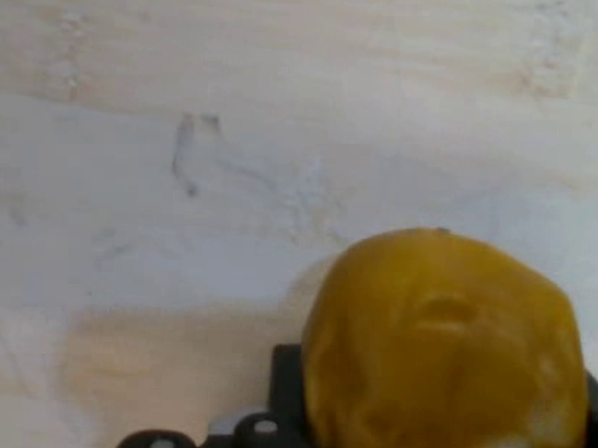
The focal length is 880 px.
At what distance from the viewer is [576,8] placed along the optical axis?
8.95 inches

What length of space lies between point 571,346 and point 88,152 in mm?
132

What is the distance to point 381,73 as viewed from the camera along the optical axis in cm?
22.7

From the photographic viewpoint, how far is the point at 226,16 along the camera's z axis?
229mm

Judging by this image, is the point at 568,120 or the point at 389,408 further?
the point at 568,120

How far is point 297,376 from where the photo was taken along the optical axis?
0.161 meters

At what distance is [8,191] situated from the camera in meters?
0.226

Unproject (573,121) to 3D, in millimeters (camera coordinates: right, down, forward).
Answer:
(68, -26, 225)

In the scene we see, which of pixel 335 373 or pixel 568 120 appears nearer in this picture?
pixel 335 373

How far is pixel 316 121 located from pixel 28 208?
0.255ft

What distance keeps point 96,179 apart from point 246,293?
4.9 cm

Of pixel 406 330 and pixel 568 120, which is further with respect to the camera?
pixel 568 120

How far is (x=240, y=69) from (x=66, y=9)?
49mm

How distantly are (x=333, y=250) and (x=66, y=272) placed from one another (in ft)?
0.227

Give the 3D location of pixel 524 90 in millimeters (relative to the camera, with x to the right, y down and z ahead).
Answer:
(56, -33, 226)

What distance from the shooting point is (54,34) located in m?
0.229

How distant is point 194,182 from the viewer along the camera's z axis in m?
0.225

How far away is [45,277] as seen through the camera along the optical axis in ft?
0.735

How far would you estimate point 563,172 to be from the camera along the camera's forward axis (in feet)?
0.735

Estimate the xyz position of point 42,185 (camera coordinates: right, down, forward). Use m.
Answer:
(-0.066, -0.010, 0.226)

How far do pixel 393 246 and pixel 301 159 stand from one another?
71 millimetres
